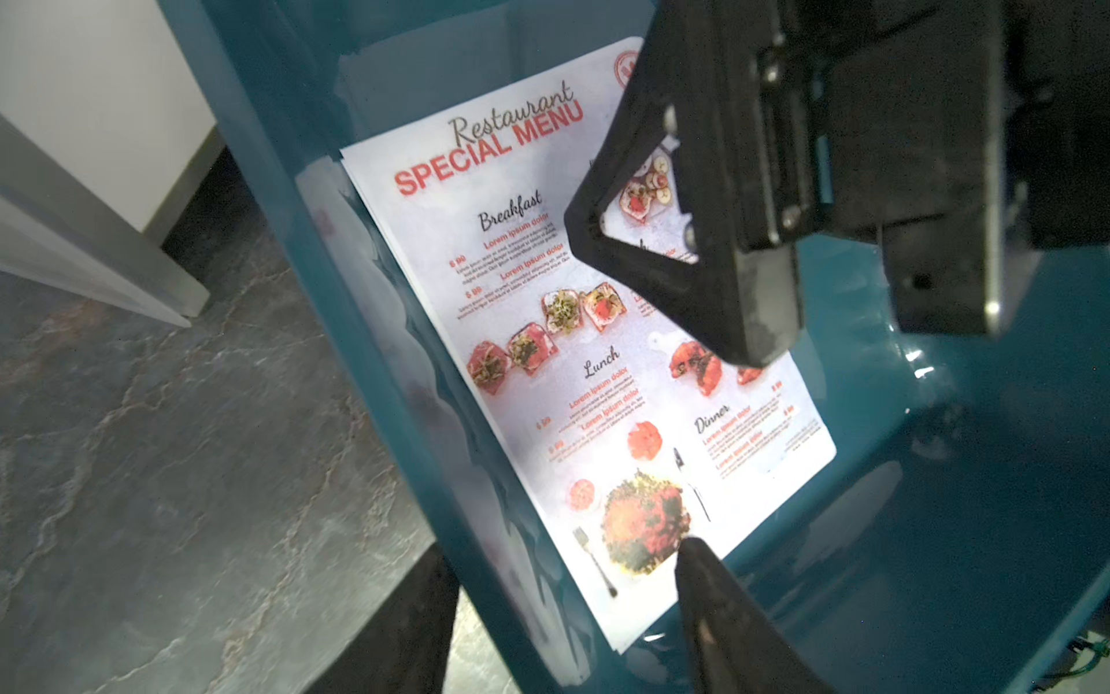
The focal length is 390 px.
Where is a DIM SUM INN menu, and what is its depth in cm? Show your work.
Pixel: (661, 444)
Edge pixels: (487, 95), (737, 544)
Apparent span = sqrt((737 - 487)^2 + (544 - 95)^2) = 514 px
Actual span ≈ 21.0 cm
Depth = focal length * actual span / apparent span = 390 * 21.0 / 514 = 15.9 cm
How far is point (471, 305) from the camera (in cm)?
15.4
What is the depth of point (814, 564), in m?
0.175
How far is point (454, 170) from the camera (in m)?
0.153
